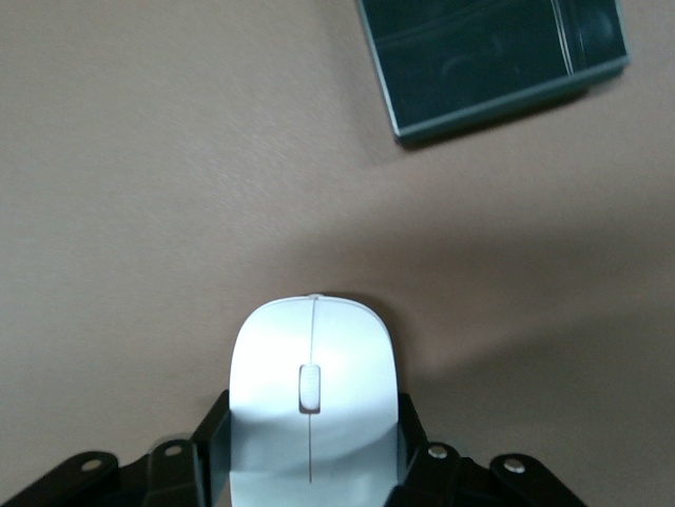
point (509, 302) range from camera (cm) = 14.9
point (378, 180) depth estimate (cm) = 14.7
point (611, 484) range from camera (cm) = 15.5
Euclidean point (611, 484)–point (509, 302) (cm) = 8.1
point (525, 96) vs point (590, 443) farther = point (590, 443)
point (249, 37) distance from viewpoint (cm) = 14.4
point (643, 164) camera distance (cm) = 13.9
